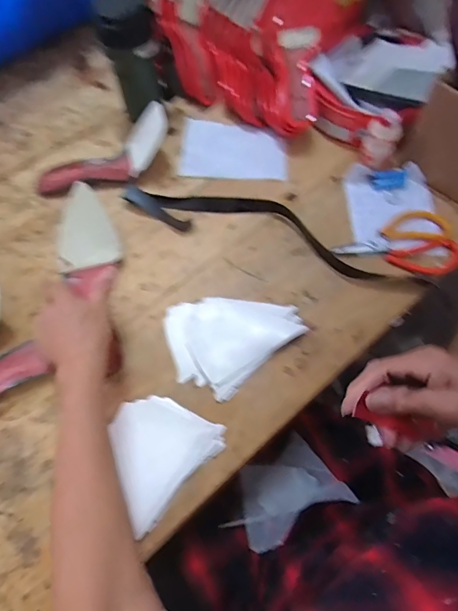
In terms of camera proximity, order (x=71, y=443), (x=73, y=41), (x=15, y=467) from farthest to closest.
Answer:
1. (x=73, y=41)
2. (x=15, y=467)
3. (x=71, y=443)

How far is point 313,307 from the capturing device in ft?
1.727

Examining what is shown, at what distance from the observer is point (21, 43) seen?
0.745 metres

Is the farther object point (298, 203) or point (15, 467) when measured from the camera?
point (298, 203)

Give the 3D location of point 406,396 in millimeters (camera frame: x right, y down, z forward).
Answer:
(139, 71, 294)

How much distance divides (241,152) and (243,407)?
17.14 inches

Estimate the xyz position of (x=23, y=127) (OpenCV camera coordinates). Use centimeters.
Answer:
(-38.4, -33.1, 70.1)

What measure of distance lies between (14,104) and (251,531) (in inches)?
33.42

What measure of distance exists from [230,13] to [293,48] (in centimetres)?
15.3

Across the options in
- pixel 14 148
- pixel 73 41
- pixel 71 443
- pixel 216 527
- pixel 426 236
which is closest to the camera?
pixel 71 443

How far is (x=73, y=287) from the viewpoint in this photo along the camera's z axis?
0.537m

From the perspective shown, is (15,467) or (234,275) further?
(234,275)

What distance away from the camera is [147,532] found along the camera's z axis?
406 millimetres

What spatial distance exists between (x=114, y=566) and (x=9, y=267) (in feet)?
1.470

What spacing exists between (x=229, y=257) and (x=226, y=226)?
0.170 ft

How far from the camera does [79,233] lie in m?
0.537

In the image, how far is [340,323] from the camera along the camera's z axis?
515 mm

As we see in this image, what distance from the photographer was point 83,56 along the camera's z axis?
786 millimetres

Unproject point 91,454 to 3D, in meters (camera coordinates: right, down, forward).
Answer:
(-0.119, 0.130, 0.327)

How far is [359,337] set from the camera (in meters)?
0.502

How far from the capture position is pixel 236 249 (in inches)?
22.39

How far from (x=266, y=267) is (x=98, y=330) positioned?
26.2 cm

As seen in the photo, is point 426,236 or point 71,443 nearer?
point 71,443
